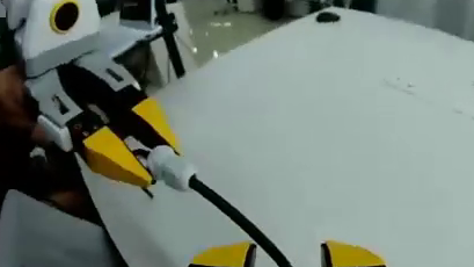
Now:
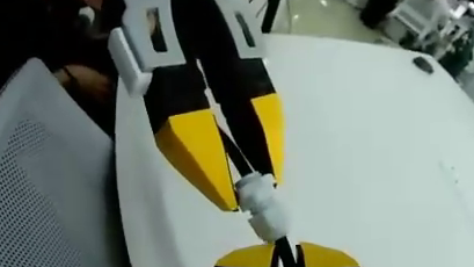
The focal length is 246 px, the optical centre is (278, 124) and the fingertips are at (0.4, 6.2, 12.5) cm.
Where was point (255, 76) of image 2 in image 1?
[130, 96]
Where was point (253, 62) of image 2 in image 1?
[126, 89]
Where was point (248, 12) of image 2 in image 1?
[112, 64]
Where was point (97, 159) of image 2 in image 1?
[96, 245]
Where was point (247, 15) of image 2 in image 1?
[112, 66]
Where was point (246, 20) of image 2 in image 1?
[112, 69]
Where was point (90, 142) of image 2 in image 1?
[86, 235]
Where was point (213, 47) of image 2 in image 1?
[98, 94]
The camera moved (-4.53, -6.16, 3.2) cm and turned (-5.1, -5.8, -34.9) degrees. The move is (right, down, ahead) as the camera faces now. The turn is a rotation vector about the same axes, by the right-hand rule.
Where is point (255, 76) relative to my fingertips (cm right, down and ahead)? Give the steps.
Match in image 1: (130, 96)
Lens distortion: too large to triangulate
Depth ≈ 13.1 cm
Right of the camera = (x - centre x) × depth / focal length = (255 - 278) × 13.1 / 246 = -1.2 cm
Down from the camera = (y - centre y) × depth / focal length = (76 - 124) × 13.1 / 246 = -2.6 cm
Offset = (right, down, depth) - fingertips = (-1.2, -2.6, 13.1) - (0.4, 6.2, 12.5) = (-1.6, -8.8, 0.6) cm
Between the fingers? no
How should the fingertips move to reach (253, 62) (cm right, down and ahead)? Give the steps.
Match in image 1: (126, 89)
Lens distortion: too large to triangulate
Depth ≈ 13.3 cm
Right of the camera ≈ -1.4 cm
Down from the camera ≈ -3.5 cm
Offset = (right, down, depth) - fingertips = (-1.4, -3.5, 13.3) - (0.4, 6.2, 12.5) = (-1.8, -9.7, 0.8) cm
Between the fingers? no
